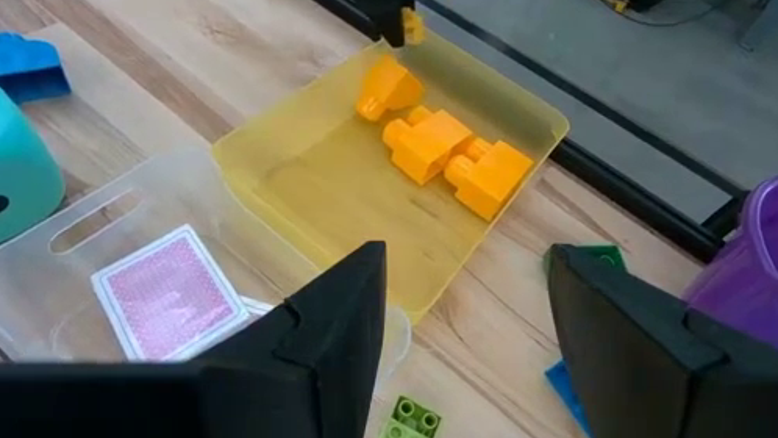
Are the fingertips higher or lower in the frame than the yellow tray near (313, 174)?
lower
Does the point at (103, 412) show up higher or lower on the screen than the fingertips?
lower
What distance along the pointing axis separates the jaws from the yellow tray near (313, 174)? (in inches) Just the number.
12.4
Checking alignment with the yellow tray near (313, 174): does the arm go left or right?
left
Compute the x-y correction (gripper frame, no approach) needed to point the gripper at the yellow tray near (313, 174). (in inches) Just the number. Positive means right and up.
[-4.2, -3.8]
